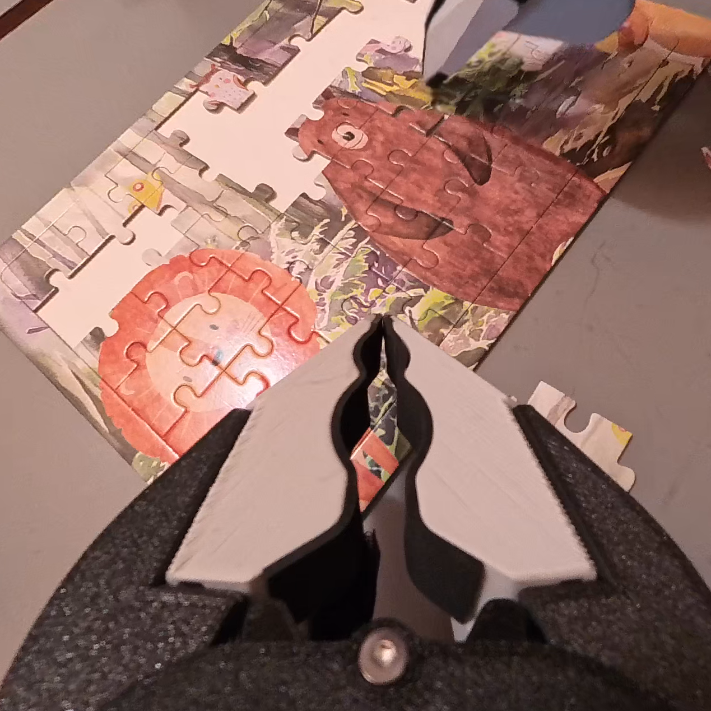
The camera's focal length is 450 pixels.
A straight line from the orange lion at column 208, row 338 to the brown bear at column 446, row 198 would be 115mm long.
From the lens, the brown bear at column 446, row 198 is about 190mm away.
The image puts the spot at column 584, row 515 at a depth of 69mm.
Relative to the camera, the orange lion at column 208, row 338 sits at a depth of 191mm.
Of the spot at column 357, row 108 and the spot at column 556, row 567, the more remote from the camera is the spot at column 357, row 108.
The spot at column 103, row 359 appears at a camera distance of 198mm.
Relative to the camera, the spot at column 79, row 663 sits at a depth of 56mm.
